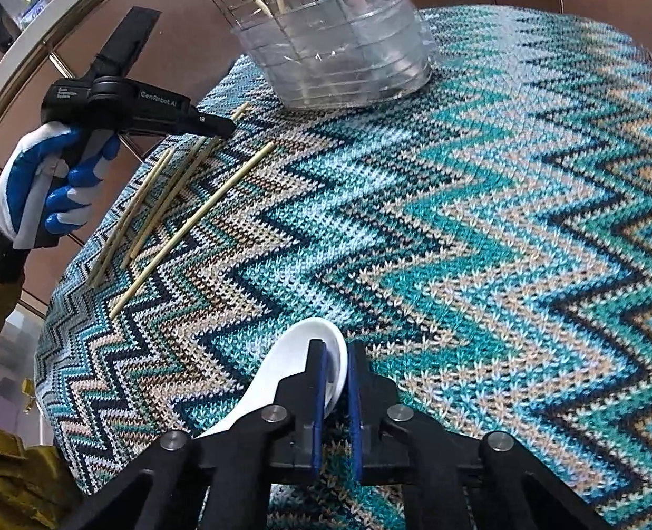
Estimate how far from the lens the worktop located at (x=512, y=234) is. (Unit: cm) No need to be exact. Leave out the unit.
13
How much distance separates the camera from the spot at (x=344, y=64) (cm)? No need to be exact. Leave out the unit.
20
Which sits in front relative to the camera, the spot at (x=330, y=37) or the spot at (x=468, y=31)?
spot at (x=330, y=37)
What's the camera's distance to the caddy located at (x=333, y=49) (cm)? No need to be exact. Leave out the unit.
19
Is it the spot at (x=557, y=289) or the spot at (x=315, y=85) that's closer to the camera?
spot at (x=557, y=289)
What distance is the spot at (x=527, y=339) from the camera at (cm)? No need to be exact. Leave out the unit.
10
